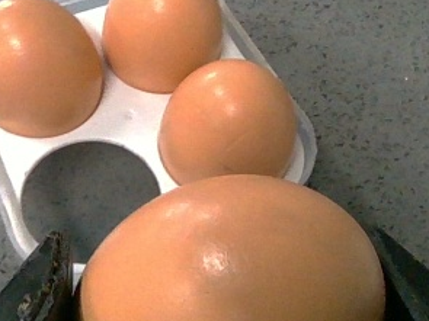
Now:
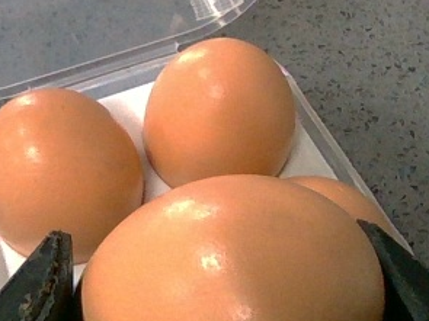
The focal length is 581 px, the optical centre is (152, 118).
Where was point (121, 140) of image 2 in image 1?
[84, 43]
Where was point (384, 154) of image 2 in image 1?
[301, 72]
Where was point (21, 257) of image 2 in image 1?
[4, 131]
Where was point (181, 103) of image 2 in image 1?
[130, 10]
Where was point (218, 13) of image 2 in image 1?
out of view
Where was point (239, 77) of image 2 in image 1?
out of view
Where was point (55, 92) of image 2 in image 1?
out of view
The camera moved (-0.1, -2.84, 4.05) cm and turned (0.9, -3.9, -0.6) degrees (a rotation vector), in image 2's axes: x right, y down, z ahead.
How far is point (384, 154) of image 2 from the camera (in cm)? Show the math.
Match in image 1: (301, 72)
Lens distortion: small
With the camera's turn undone = (301, 72) rotated by (-0.9, 3.9, 0.6) degrees = (344, 82)
Parallax in y = 82 − 154 = -72 px
Pixels from centre = 82 − 118 = -36 px
Depth = (focal length × move down − pixels from centre × move ahead) ÷ parallax = (581 × (-2.84) − (-36) × 4.05) ÷ (-72) = (-1650.04 − (-145.8)) ÷ (-72) = -1504.24 ÷ (-72) = 20.9 cm
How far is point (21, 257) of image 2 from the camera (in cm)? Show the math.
Match in image 1: (4, 131)
Lens distortion: small
With the camera's turn undone = (4, 131) rotated by (-0.9, 3.9, 0.6) degrees = (45, 139)
Parallax in y = 139 − 257 = -118 px
Pixels from centre = 139 − 118 = 21 px
Depth = (focal length × move down − pixels from centre × move ahead) ÷ parallax = (581 × (-2.84) − 21 × 4.05) ÷ (-118) = (-1650.04 − 85.05) ÷ (-118) = -1735.09 ÷ (-118) = 14.7 cm
